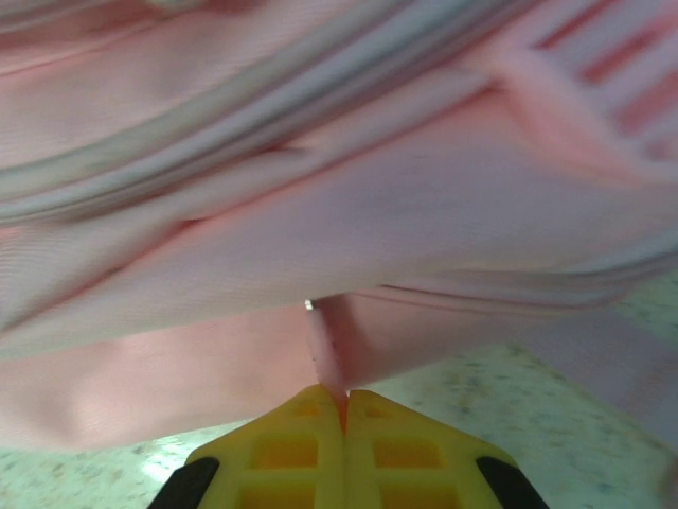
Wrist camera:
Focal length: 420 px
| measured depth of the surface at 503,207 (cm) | 10 |
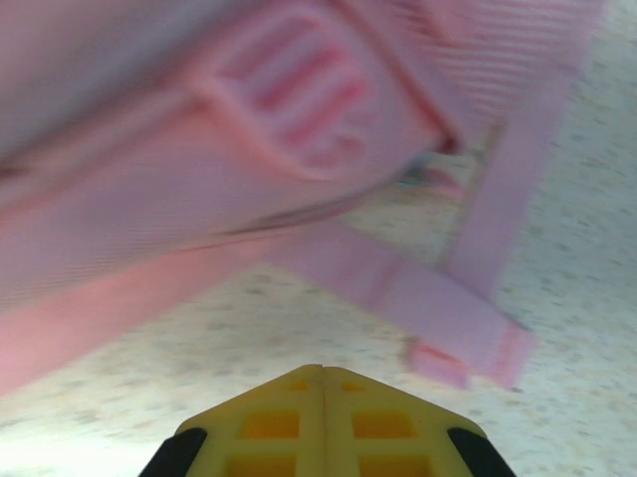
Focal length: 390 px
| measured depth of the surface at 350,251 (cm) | 15 |
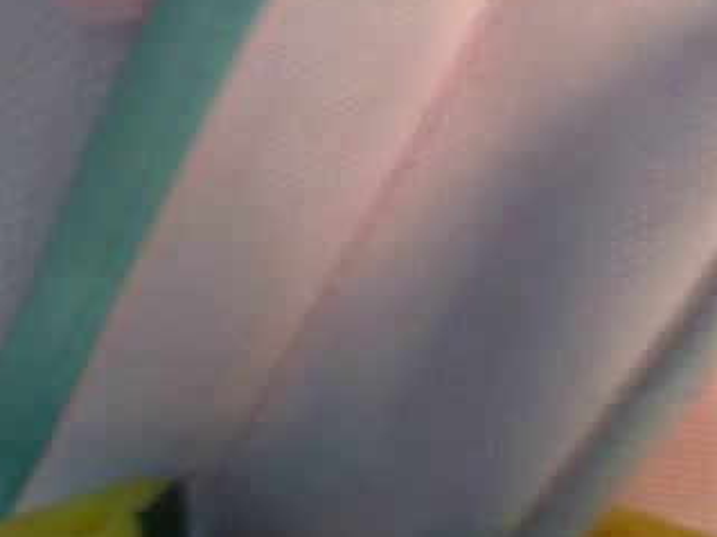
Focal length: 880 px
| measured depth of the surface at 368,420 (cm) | 8 |
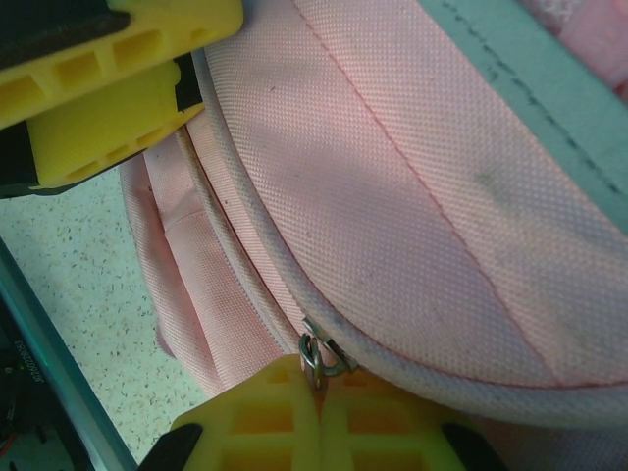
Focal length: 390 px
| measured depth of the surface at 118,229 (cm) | 28 |
